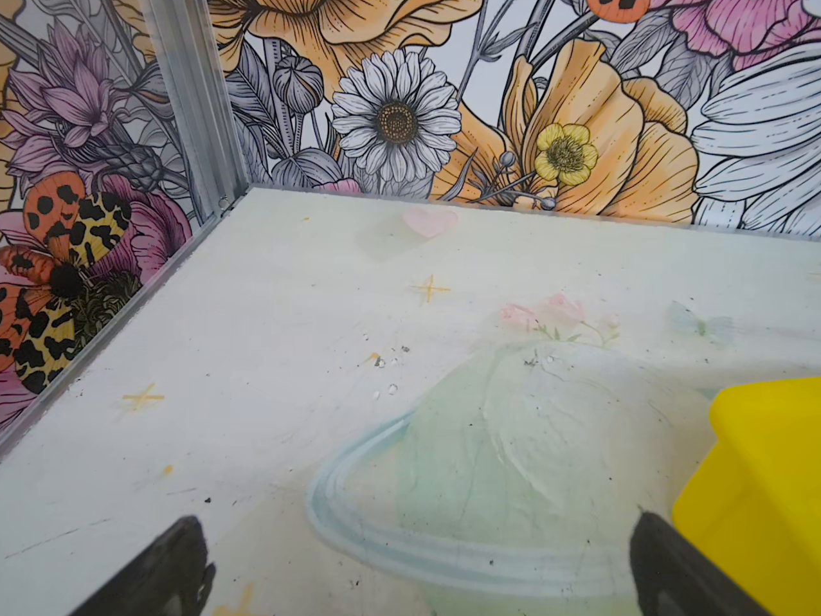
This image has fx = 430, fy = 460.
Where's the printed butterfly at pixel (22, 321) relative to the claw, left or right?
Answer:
For the printed butterfly at pixel (22, 321), it's left.
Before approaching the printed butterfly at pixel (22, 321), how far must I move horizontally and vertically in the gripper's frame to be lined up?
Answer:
It's 266 millimetres to the left and 58 millimetres down.
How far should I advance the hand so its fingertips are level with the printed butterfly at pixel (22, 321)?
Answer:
Approximately 196 millimetres.
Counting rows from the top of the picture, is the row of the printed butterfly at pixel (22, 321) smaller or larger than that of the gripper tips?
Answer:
The row number is smaller for the printed butterfly at pixel (22, 321).
